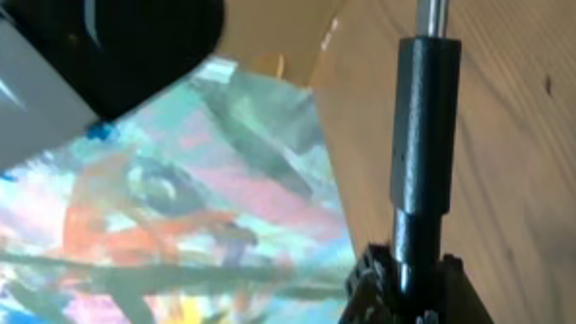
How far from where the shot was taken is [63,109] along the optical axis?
0.756 feet

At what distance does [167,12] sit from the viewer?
0.718ft

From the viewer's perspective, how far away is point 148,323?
4.101ft

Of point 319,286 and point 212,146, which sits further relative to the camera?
point 319,286

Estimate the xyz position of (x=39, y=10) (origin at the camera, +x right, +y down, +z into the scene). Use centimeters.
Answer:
(-7.9, -4.9, 21.4)

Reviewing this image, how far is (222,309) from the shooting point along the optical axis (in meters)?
1.257

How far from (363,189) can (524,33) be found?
27.4 cm

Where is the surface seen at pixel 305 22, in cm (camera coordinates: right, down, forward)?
(2.4, -18.9, 84.4)

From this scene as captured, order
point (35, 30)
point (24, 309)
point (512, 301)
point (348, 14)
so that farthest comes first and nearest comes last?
point (24, 309), point (348, 14), point (512, 301), point (35, 30)

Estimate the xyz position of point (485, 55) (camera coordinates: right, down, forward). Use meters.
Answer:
(0.161, -0.086, 0.491)

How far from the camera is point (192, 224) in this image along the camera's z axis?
3.588ft

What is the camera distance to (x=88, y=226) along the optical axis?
106.7 centimetres

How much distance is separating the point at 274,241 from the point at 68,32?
3.119 ft

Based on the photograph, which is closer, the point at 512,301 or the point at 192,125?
the point at 512,301

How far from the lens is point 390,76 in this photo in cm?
65.3

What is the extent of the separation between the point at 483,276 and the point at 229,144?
594 mm

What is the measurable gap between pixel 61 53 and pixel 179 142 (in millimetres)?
761

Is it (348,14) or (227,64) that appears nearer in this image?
(348,14)

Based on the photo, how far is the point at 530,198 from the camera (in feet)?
1.366

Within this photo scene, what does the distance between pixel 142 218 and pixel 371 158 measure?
20.33 inches

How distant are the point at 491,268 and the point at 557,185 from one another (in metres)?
0.086

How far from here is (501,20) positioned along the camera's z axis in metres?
0.477

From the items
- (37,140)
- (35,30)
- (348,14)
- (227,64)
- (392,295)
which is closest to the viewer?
(392,295)
